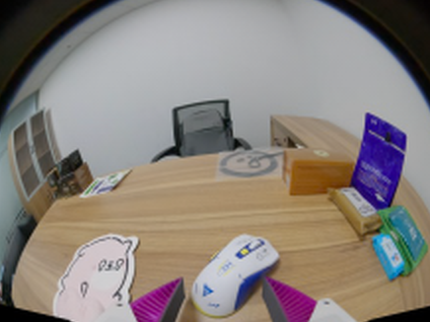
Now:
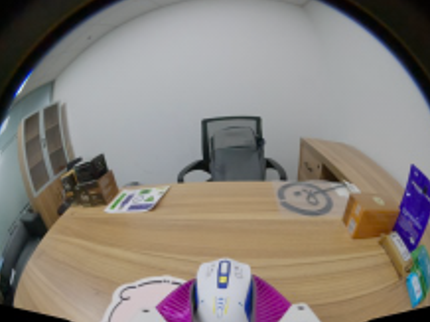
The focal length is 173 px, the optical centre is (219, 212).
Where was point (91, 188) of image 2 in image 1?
[70, 180]
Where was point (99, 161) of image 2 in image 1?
[75, 155]
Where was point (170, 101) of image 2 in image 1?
[143, 96]
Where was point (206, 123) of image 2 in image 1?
[176, 111]
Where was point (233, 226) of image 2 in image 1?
[171, 190]
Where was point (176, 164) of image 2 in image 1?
[150, 153]
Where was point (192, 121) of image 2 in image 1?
[163, 112]
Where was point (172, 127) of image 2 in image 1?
[146, 119]
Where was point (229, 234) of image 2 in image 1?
[166, 196]
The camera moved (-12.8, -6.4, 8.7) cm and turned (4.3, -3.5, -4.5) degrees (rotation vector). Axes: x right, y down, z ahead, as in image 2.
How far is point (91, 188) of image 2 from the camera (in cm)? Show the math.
Same point in image 1: (70, 180)
Lens distortion: too large to triangulate
Estimated depth ≈ 49.5 cm
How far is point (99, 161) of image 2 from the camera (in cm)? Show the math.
Same point in image 1: (75, 155)
Lens distortion: too large to triangulate
Estimated depth ≈ 47.8 cm
